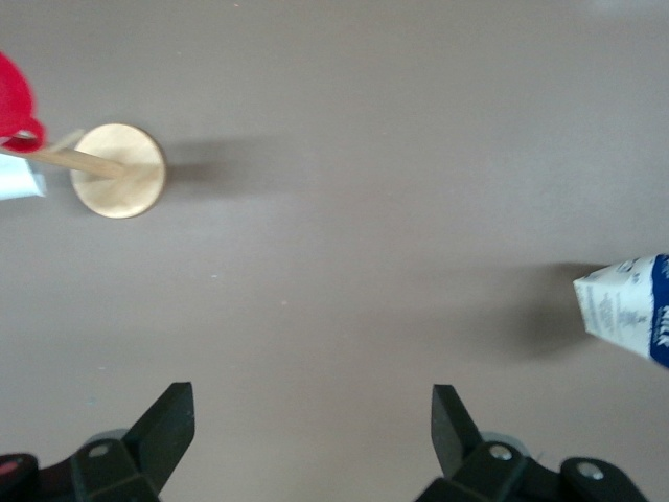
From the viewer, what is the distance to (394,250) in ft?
1.762

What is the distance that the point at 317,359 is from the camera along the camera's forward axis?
0.551 metres

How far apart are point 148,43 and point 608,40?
0.595 metres

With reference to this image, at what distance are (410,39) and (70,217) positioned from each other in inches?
20.27

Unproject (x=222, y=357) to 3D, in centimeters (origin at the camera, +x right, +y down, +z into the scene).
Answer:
(-15.9, 14.0, 55.6)

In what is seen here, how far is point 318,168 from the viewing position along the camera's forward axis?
53.5cm

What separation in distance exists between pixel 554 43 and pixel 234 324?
55.6 centimetres

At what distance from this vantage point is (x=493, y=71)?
517 mm

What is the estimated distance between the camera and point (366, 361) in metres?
0.548

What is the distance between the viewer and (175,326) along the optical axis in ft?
1.825

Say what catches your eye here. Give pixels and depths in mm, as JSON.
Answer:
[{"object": "milk", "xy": [632, 307], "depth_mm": 444}]

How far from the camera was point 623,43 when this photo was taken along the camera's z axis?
1.668ft

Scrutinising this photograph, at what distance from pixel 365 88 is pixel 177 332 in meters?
0.414

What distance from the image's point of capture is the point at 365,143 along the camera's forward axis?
530 millimetres

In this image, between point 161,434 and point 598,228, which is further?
point 598,228

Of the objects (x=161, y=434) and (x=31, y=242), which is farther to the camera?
(x=31, y=242)

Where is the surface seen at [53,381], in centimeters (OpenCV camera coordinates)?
(-40.2, 17.8, 56.8)
